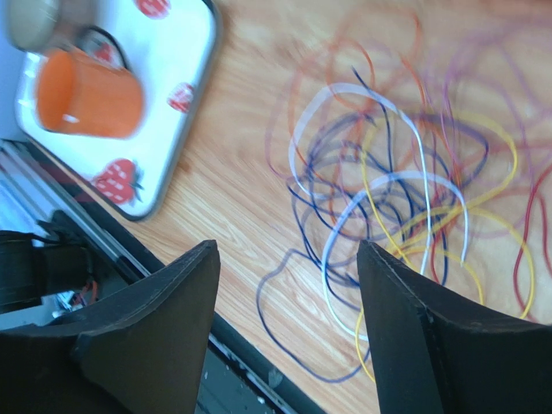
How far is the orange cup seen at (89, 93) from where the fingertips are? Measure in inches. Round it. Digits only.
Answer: 13
